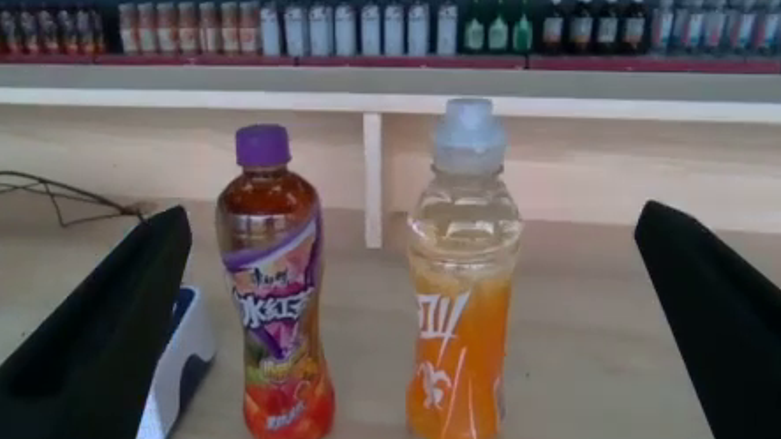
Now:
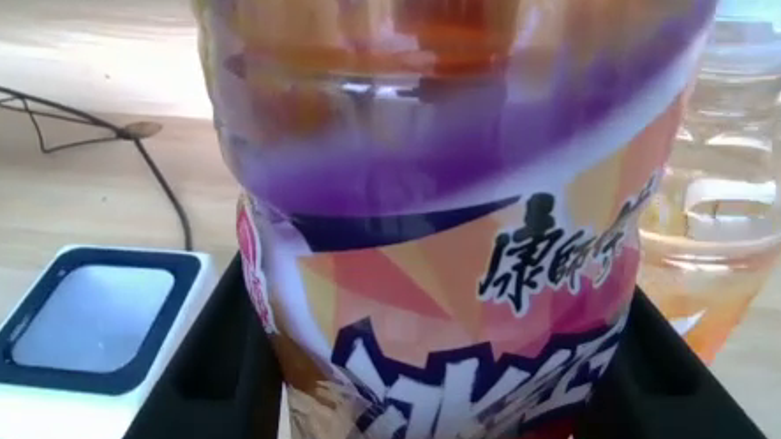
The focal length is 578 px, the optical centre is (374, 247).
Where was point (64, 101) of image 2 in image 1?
[79, 185]
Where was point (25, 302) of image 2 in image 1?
hidden
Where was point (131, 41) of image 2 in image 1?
[136, 139]
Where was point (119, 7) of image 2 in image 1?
[128, 114]
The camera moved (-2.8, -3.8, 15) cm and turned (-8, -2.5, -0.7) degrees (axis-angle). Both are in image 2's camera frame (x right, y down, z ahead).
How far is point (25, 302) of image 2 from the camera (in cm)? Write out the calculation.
Same point in image 1: hidden, so can't triangulate
Depth ≈ 29.3 cm
